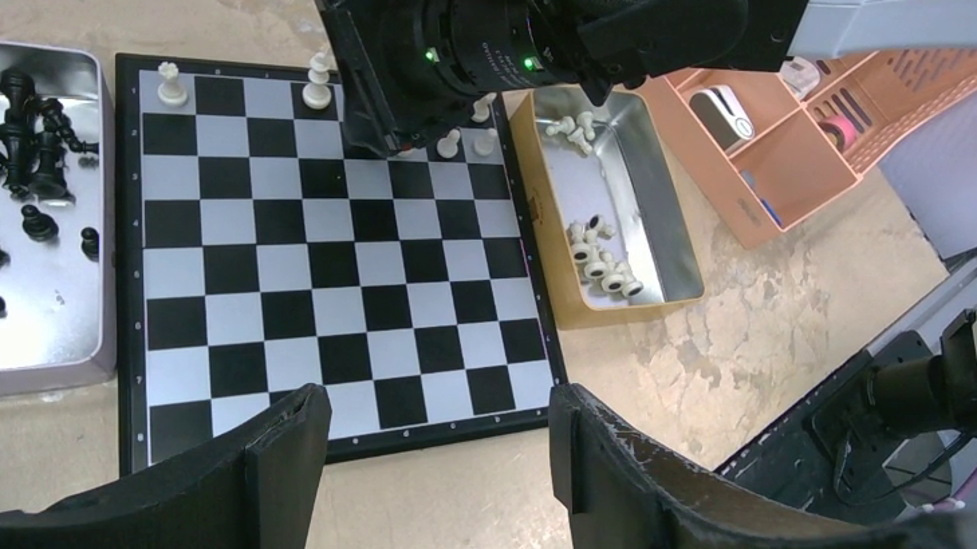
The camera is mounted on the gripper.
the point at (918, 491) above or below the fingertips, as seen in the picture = below
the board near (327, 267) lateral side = left
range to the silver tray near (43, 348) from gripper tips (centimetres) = 29.0
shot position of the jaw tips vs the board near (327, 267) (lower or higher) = lower
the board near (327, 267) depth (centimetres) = 37.8
